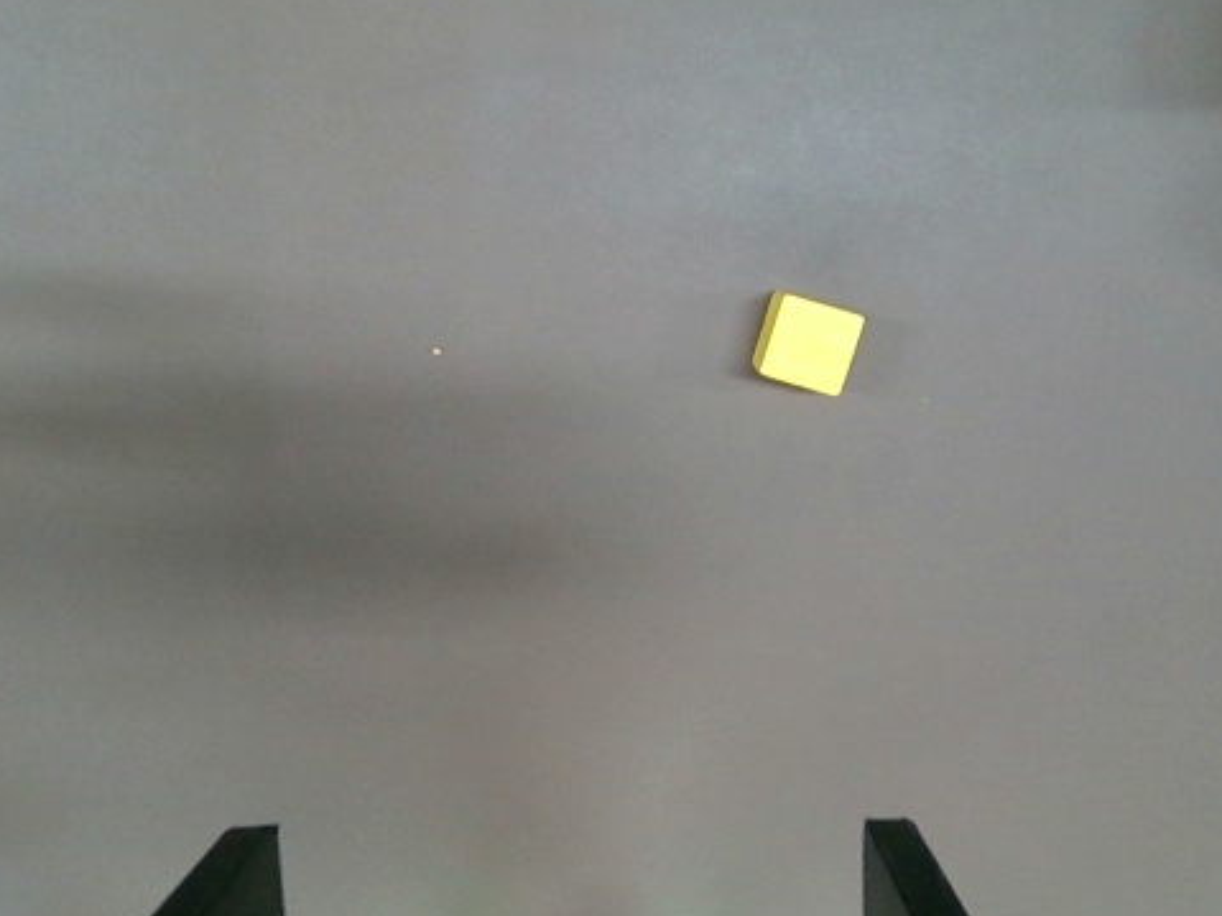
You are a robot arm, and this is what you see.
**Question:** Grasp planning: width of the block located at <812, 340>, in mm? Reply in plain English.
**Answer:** In reality, the block located at <812, 340> is 58 mm wide.

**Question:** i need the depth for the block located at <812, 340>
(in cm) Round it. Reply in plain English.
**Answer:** The block located at <812, 340> has a depth from the camera of 58 cm.

